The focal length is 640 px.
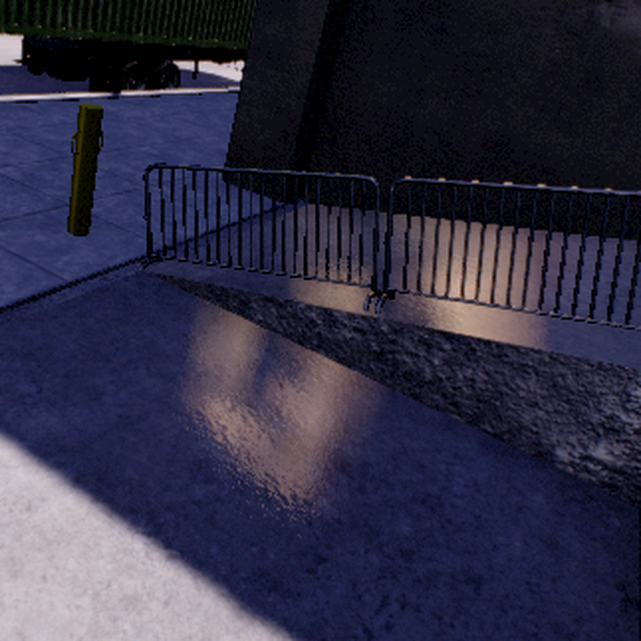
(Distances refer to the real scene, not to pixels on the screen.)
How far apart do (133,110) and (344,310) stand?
7.99 meters

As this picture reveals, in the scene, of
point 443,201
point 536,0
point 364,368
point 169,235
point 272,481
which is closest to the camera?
point 272,481

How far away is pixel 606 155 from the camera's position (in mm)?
6925

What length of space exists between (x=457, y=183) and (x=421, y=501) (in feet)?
6.73

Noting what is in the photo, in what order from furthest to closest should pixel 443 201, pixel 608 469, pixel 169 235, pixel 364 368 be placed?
pixel 443 201 → pixel 169 235 → pixel 364 368 → pixel 608 469

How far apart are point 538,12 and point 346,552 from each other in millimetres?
5901

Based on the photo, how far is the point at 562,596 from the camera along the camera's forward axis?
11.5 ft

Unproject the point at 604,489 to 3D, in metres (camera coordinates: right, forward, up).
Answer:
(1.75, 4.42, -1.04)

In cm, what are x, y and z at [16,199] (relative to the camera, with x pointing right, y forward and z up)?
(-309, 600, 123)

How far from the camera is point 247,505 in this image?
133 inches

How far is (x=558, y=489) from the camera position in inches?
169

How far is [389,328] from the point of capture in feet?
15.3

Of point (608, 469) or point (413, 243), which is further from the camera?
point (413, 243)

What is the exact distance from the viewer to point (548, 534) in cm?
388

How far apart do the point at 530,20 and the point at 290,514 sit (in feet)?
19.1

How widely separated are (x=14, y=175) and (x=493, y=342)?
530 centimetres

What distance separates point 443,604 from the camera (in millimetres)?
3214

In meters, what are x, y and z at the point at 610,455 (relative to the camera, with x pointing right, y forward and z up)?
(1.76, 4.33, -0.81)

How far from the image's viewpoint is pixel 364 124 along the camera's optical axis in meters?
7.79

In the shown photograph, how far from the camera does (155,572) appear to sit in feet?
9.38

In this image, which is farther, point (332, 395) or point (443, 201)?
point (443, 201)

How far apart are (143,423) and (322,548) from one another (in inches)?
48.6

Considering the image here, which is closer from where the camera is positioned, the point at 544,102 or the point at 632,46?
the point at 632,46
